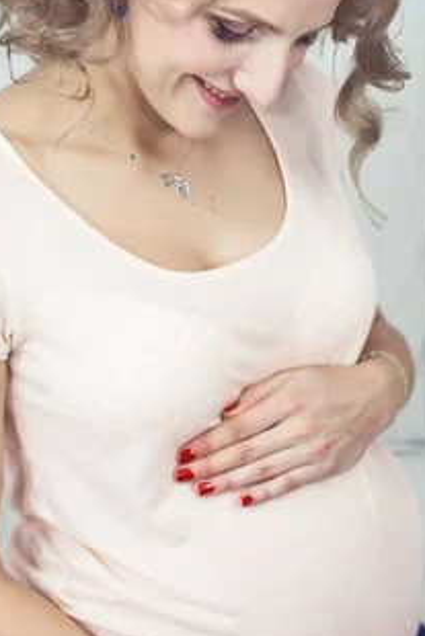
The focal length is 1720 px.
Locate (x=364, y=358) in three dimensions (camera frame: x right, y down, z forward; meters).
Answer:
(0.13, 0.03, 1.48)

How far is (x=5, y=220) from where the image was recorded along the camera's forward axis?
1.20 meters

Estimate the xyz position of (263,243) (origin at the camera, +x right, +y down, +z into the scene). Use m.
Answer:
(0.04, -0.06, 1.34)

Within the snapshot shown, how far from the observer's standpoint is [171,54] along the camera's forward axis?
1.21m

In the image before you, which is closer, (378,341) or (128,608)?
(128,608)

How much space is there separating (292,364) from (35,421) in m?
0.22

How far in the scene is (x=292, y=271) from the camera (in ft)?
4.33

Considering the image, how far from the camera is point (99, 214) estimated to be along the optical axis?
4.13ft

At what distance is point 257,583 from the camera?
4.11 feet

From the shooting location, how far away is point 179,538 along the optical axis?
1.25m

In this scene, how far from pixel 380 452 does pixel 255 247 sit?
21cm

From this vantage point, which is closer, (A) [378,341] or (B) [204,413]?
(B) [204,413]

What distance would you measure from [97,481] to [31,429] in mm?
60

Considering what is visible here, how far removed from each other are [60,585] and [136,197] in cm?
30

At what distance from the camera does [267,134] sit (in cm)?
143

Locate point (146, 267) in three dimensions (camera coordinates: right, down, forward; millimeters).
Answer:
(-47, -36, 1236)

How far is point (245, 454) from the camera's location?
49.3 inches

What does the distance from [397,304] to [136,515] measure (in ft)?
2.48

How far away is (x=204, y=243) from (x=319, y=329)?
0.12m

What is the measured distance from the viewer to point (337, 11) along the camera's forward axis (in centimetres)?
131
